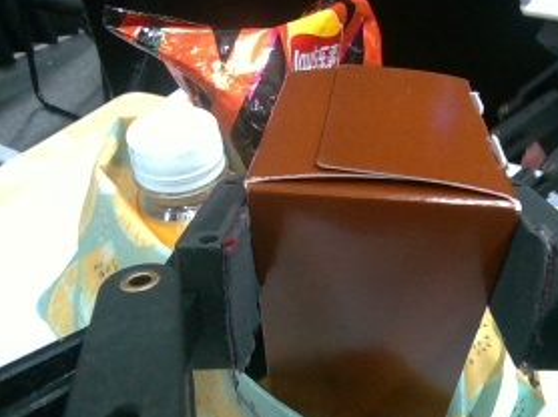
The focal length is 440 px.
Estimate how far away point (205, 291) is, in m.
0.07
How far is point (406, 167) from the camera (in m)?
0.09
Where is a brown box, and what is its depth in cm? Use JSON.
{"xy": [384, 205], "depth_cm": 8.1}
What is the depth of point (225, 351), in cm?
7.8
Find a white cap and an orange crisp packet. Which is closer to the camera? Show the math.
White cap: at (175, 143), depth ≈ 13.7 cm
Orange crisp packet: at (231, 65), depth ≈ 19.0 cm
Compare the depths: 13.7 < 19.0
Closer: white cap
